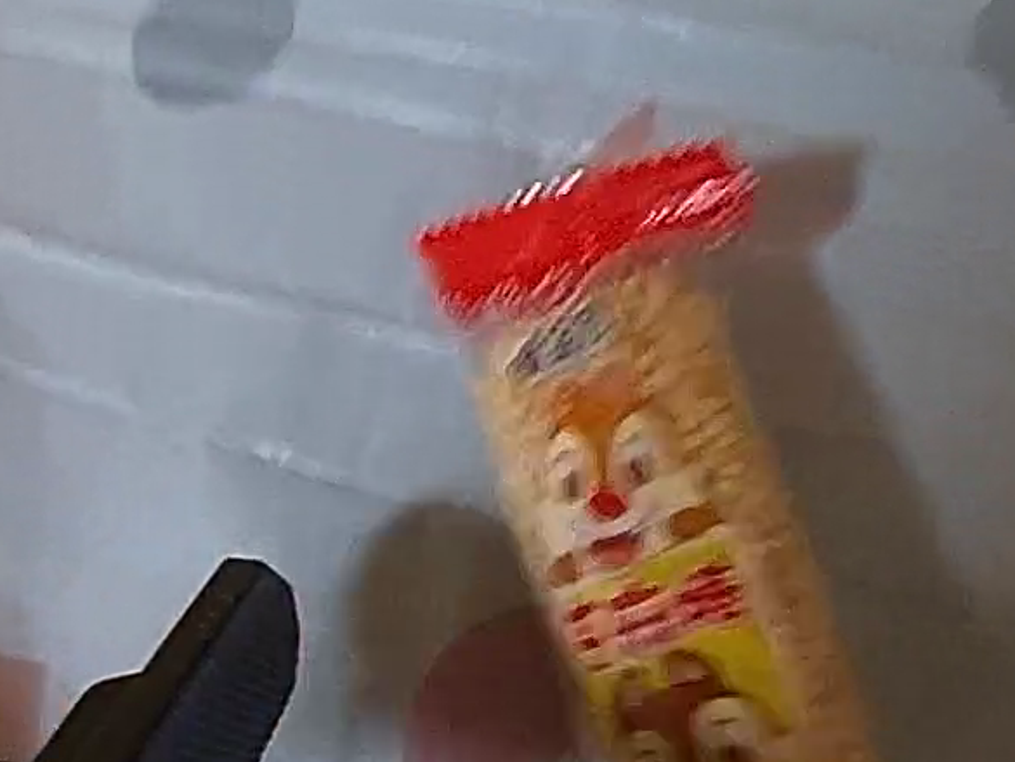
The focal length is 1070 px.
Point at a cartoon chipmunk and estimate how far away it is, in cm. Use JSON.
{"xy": [616, 493], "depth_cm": 11.2}
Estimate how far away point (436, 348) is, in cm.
14.4
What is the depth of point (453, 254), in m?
0.137
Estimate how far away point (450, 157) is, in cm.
15.6
